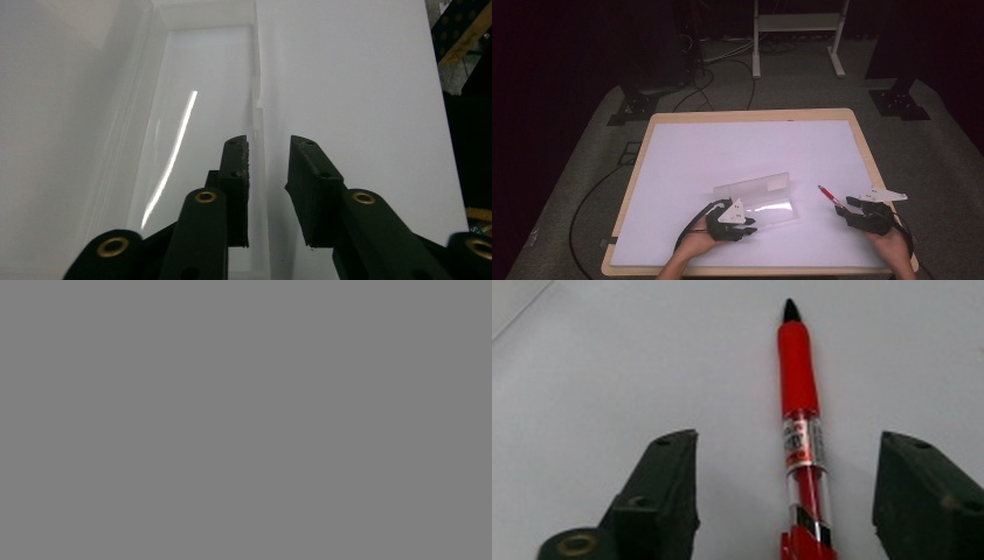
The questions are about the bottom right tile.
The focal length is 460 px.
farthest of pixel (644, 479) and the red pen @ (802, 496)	The red pen @ (802, 496).
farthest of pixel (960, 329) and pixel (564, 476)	Pixel (960, 329).
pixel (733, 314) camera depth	17.4 cm.
